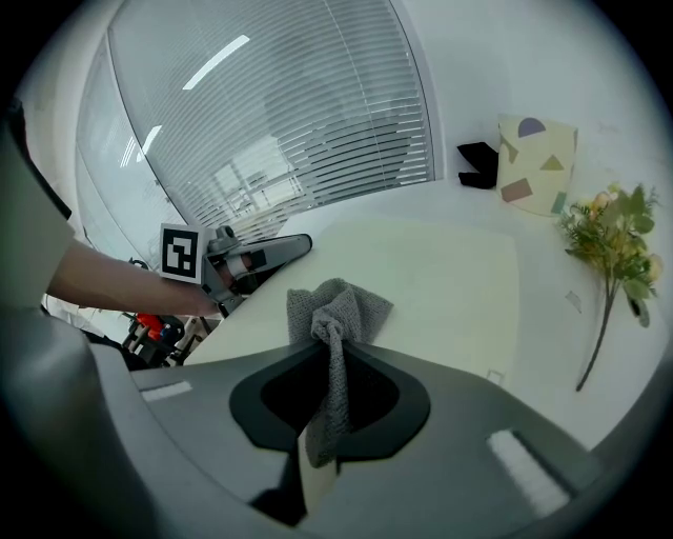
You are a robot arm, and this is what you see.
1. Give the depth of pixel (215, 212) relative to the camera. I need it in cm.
62.0
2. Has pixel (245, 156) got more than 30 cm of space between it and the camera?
Yes
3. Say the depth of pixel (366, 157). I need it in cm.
43.3
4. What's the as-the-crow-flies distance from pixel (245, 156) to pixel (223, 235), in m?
0.439
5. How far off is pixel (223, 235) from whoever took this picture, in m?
0.198
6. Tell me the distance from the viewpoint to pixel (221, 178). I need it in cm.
50.2
